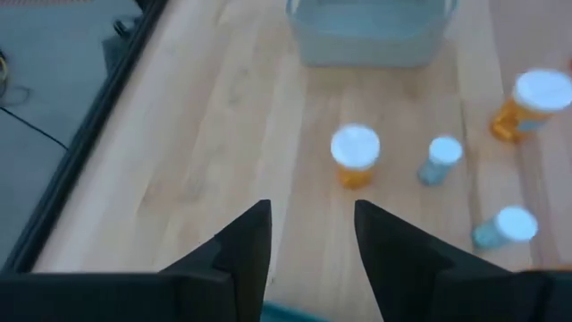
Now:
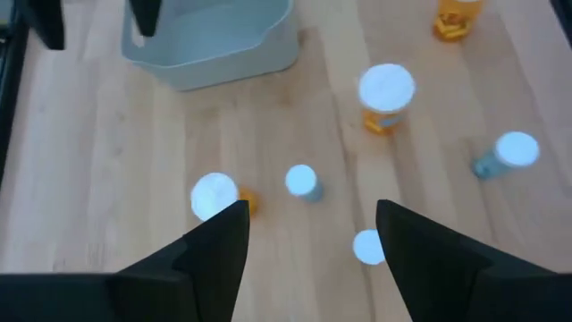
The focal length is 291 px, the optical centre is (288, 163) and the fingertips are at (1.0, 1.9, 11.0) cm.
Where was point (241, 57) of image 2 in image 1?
[389, 44]
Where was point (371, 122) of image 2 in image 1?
[502, 126]
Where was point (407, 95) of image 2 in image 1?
[566, 101]
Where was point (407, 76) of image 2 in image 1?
[567, 85]
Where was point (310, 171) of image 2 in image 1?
[456, 145]
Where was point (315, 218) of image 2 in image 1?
[429, 200]
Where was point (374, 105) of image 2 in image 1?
[531, 100]
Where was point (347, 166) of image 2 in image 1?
[468, 163]
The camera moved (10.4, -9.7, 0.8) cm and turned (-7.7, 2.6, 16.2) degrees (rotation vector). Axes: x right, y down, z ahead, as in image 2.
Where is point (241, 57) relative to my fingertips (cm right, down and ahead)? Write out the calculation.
Match in image 1: (389, 44)
Lens distortion: small
Without the rotation = (389, 44) rotated by (7.7, -2.6, -16.2) degrees = (336, -26)
Disparity in x = 336 - 241 = 95 px
Pixels from centre = 336 - 288 = 48 px
Depth = (focal length * move right - pixels from centre * move ahead) / disparity = (291 * 10.4 - 48 * 0.8) / 95 = (3026.4 - 38.4) / 95 = 2988 / 95 = 31.5 cm
Right of the camera = (x - centre x) * depth / focal length = (241 - 288) * 31.5 / 291 = -5.1 cm
Down from the camera = (y - centre y) * depth / focal length = (57 - 163) * 31.5 / 291 = -11.5 cm
Offset = (right, down, depth) - fingertips = (-5.1, -11.5, 31.5) - (1.0, 1.9, 11.0) = (-6.1, -13.4, 20.5) cm
Is that point where the fingertips would close? no
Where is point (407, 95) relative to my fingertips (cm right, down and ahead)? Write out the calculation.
Match in image 1: (566, 101)
Lens distortion: small
Without the rotation = (566, 101) rotated by (7.7, -2.6, -16.2) degrees = (523, -13)
Disparity in x = 523 - 407 = 116 px
Pixels from centre = 523 - 288 = 235 px
Depth = (focal length * move right - pixels from centre * move ahead) / disparity = (291 * 10.4 - 235 * 0.8) / 116 = (3026.4 - 188) / 116 = 2838.4 / 116 = 24.5 cm
Right of the camera ~ 10.2 cm
Down from the camera ~ -5.8 cm
Offset = (right, down, depth) - fingertips = (10.2, -5.8, 24.5) - (1.0, 1.9, 11.0) = (9.2, -7.7, 13.5) cm
Is that point where the fingertips would close? no
